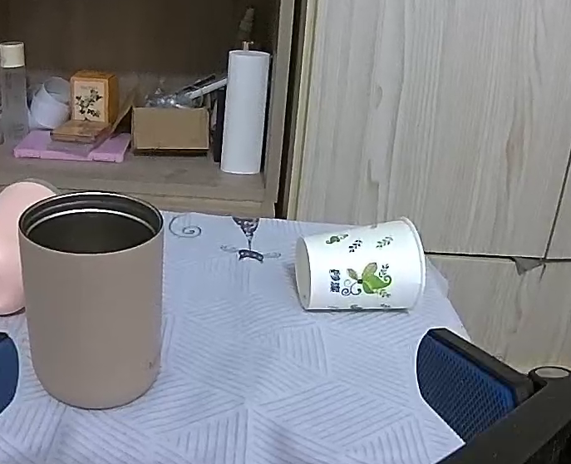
[request] Tell me the distance from the viewpoint to point <105, 76>.
a. 97.3cm b. 206.5cm
[reply] a
[request] Tell me the distance from the viewpoint to point <539, 29>.
a. 128.6cm b. 72.6cm
[reply] b
[request] Tell me the distance from the viewpoint to point <477, 269>.
a. 24.0cm b. 87.7cm c. 12.6cm d. 45.9cm
[reply] b
